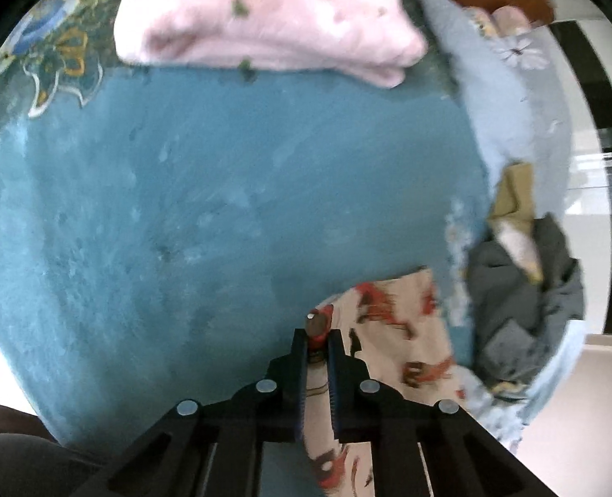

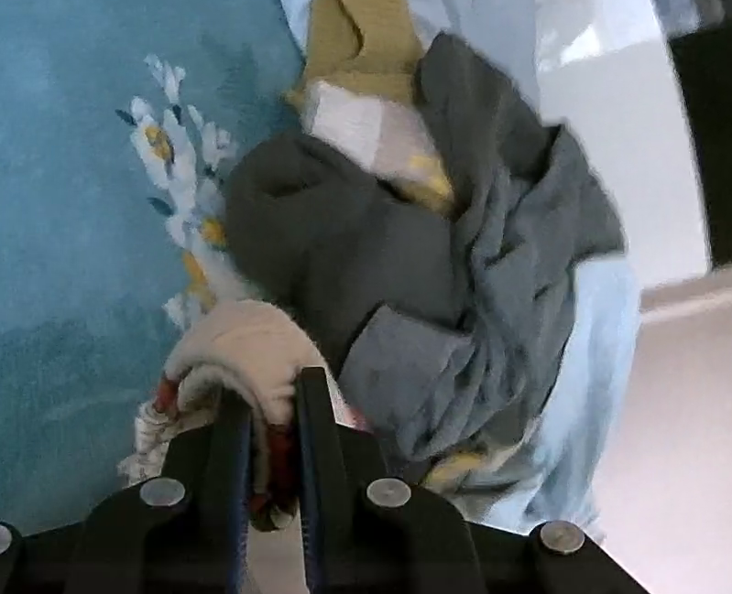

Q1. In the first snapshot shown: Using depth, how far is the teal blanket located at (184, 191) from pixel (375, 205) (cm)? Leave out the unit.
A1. 16

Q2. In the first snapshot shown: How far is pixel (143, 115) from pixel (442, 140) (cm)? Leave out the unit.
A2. 38

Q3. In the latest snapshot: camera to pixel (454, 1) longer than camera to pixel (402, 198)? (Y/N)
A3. Y

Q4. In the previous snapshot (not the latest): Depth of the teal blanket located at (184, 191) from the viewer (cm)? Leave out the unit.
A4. 14

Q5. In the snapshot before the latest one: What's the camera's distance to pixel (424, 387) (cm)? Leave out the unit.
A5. 22

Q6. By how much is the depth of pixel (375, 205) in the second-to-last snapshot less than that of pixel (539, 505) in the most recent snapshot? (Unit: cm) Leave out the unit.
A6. 26

